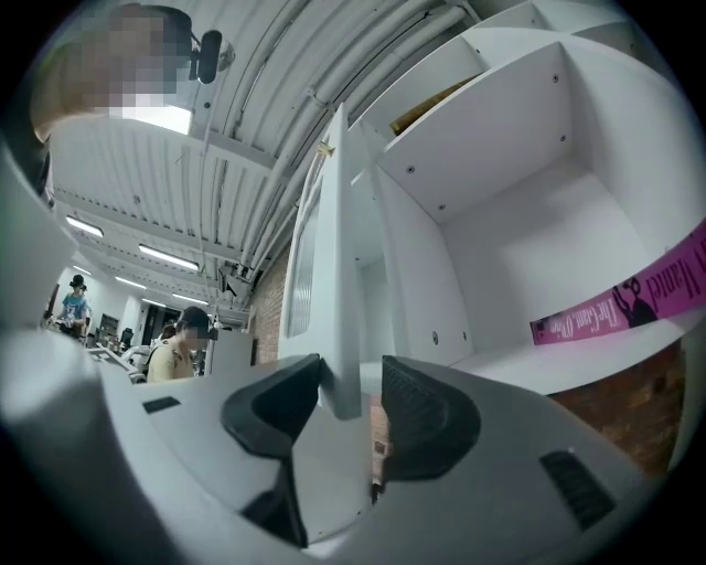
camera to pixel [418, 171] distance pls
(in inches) 10.1 in
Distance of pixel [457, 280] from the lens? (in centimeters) 32.2 cm
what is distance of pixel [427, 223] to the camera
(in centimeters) 31.1 cm
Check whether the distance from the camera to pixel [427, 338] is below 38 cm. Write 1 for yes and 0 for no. 1
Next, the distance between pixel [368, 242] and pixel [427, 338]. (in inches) 12.8 in
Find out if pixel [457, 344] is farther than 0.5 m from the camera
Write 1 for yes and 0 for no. 0
